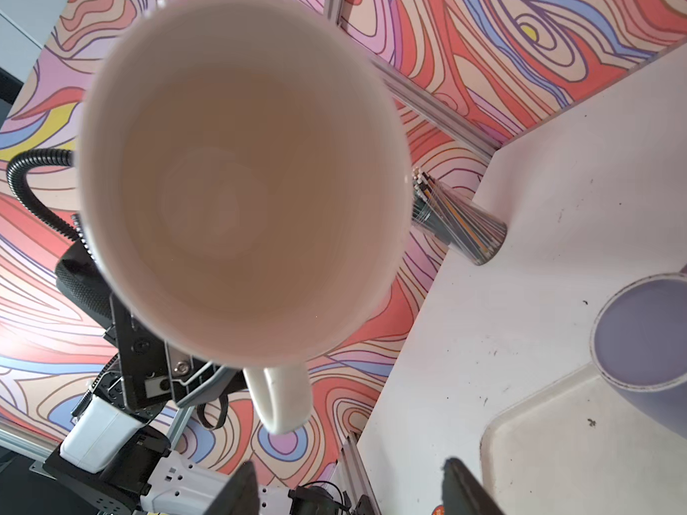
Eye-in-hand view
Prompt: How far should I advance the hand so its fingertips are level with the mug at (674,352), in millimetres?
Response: About 87 mm

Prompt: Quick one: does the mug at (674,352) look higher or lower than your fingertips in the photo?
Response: Higher

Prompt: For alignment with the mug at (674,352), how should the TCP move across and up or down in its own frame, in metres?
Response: Right by 0.186 m, then down by 0.027 m

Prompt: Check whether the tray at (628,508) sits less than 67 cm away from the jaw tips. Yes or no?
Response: Yes

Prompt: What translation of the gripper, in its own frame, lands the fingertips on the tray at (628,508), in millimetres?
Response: Right by 210 mm, then down by 159 mm, then forward by 86 mm

